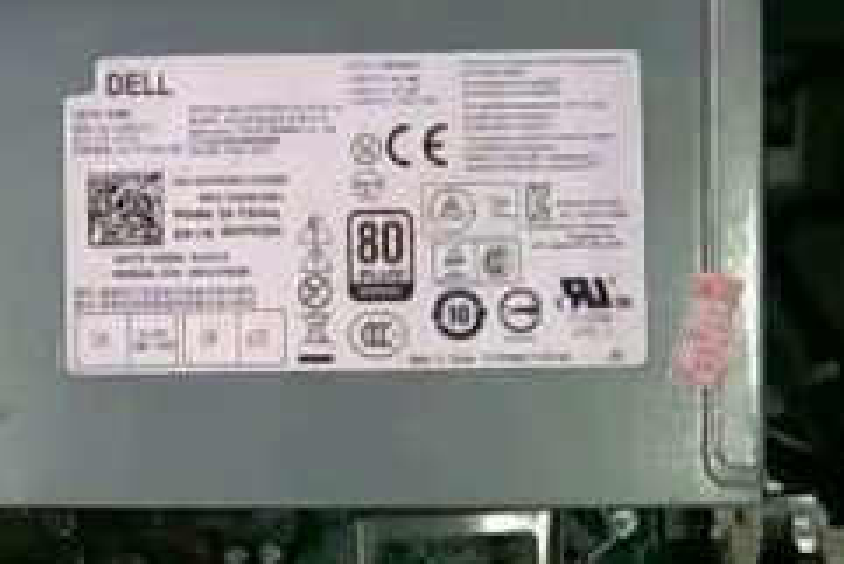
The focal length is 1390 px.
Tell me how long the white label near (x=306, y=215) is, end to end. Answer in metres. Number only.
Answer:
0.077
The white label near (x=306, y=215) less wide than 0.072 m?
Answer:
Yes.
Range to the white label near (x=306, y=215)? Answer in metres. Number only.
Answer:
0.186
